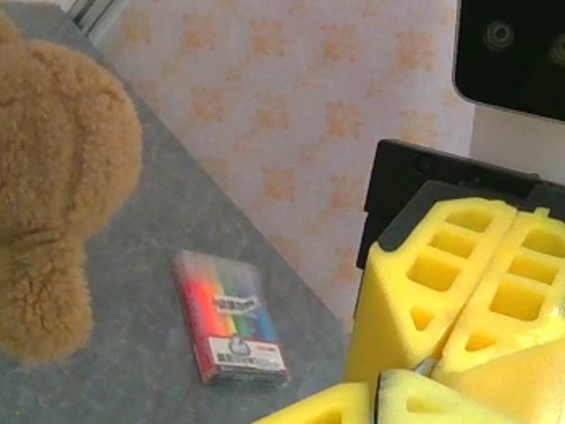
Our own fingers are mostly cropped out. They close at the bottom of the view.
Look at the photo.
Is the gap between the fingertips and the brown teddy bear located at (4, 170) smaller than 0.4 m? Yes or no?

Yes

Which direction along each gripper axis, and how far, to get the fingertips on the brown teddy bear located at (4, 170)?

Left 0.191 m, down 0.066 m and forward 0.214 m

